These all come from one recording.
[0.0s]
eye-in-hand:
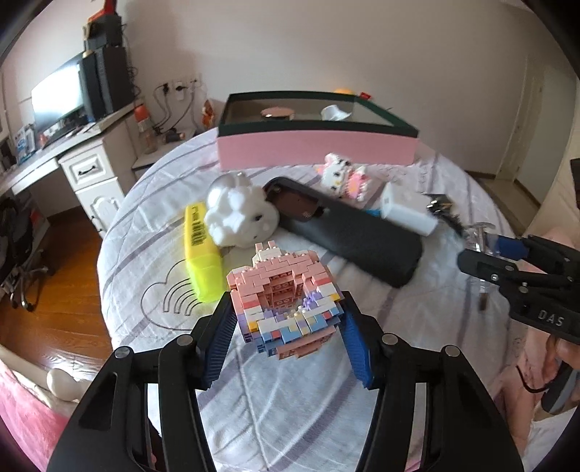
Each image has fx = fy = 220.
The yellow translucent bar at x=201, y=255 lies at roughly 0.15 metres from the camera.
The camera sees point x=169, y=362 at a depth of 0.06 metres.
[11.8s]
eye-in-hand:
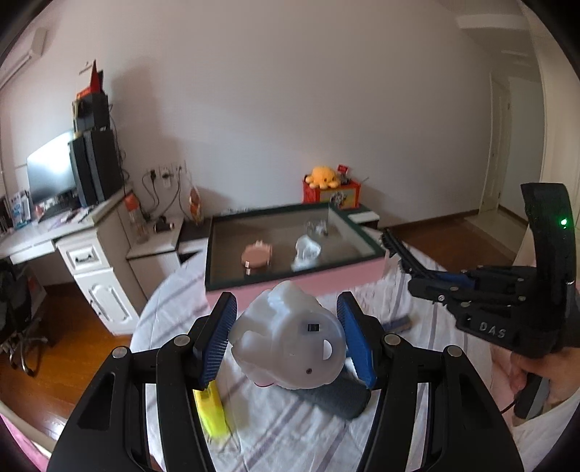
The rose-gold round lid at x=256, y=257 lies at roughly 0.33 metres from the camera.
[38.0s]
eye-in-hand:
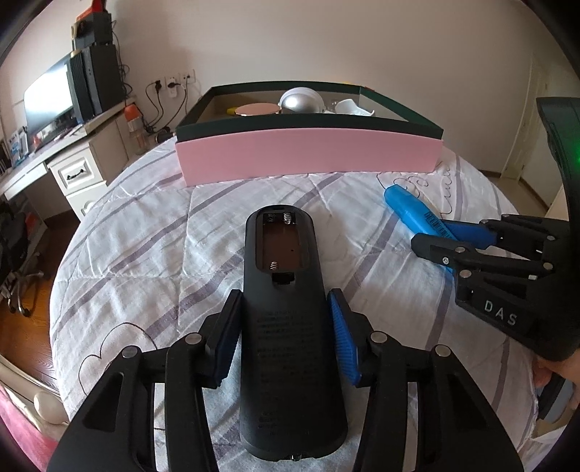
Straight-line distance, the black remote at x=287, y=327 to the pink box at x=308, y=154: 0.15 metres.
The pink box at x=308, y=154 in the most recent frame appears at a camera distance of 0.19 metres.
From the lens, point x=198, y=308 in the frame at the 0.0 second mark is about 0.14 metres away.
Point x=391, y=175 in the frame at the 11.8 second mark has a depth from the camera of 1.62 metres.
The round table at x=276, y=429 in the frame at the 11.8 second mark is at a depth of 0.16 metres.
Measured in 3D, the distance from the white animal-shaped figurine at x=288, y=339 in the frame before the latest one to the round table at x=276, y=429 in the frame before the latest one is 0.16 metres.
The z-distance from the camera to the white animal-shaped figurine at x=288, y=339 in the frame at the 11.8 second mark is 0.09 metres.
